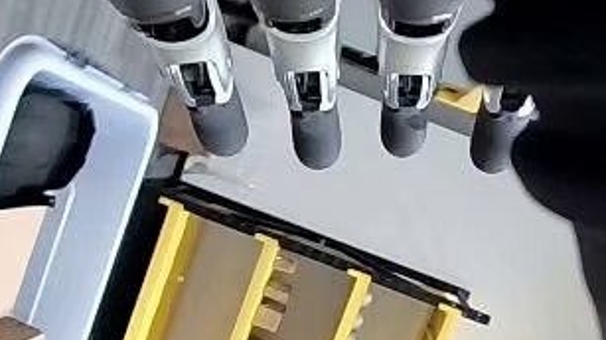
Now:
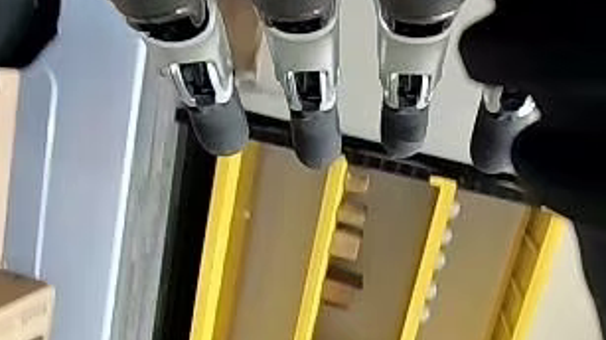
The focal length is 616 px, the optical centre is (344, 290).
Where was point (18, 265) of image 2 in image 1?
[20, 316]
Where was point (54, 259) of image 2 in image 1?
[46, 317]
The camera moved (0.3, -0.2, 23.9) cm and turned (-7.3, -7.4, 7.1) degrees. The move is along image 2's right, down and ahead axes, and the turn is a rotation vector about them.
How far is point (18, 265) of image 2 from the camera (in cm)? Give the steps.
Same point in image 1: (20, 316)
Lens distortion: small
With the camera's turn undone = (20, 316) rotated by (7.3, 7.4, -7.1) degrees = (116, 271)
Parallax in x = 116 − 18 = 98 px
Pixels from centre = 116 − 344 = -228 px
Depth = (focal length × move right − pixels from centre × move ahead) / parallax = (616 × 0.3 − (-228) × 23.9) / 98 = (184.8 − (-5449.2)) / 98 = 5634 / 98 = 57.5 cm
